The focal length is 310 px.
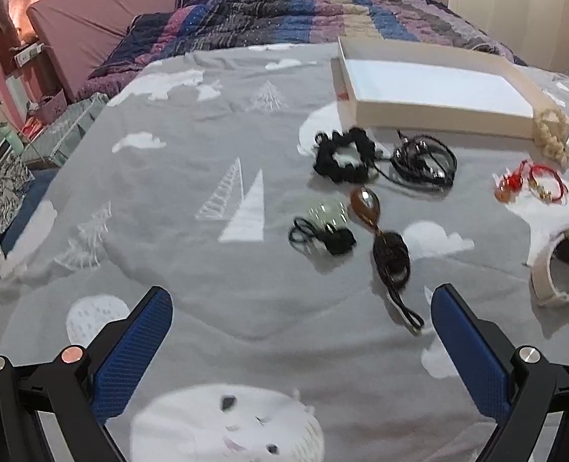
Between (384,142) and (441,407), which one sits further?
(384,142)

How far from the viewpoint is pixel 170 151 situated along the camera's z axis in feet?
1.046

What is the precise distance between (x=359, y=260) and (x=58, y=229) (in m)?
0.284

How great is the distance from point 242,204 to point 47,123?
1377mm

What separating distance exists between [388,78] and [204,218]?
1.126 feet

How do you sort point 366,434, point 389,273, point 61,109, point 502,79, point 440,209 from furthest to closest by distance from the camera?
point 61,109
point 502,79
point 440,209
point 389,273
point 366,434

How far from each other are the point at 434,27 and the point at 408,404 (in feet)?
5.598

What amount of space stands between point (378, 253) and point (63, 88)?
1606mm

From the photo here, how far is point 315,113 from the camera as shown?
0.350 meters

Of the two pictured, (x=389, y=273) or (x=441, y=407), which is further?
(x=389, y=273)

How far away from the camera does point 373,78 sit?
406 mm

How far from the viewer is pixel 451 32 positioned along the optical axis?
1165mm

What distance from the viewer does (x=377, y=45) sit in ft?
1.454

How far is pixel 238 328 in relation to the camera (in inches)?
7.76

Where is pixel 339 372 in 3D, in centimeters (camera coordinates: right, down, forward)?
(3.2, 8.6, 17.4)

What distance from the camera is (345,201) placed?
25.9 centimetres

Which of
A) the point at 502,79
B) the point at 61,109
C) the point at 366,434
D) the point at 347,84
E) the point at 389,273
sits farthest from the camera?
the point at 61,109

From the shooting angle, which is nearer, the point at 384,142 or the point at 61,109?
the point at 384,142

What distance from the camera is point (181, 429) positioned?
6.08 inches

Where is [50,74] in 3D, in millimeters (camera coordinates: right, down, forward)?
(-1137, -708, 1054)

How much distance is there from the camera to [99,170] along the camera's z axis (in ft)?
1.016

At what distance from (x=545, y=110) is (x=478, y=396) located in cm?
38.7

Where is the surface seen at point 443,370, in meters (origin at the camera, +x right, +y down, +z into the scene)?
(0.097, 0.089, 0.165)
